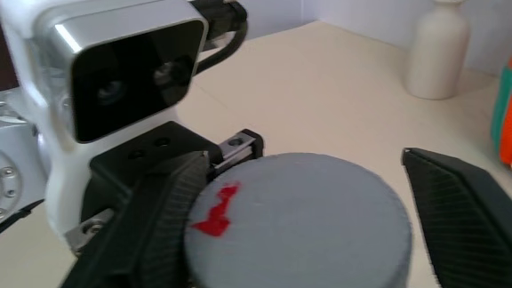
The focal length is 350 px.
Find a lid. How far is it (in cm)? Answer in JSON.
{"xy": [303, 227], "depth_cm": 7.4}
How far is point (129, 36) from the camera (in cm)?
9.2
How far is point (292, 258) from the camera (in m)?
0.068
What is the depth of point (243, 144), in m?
0.150
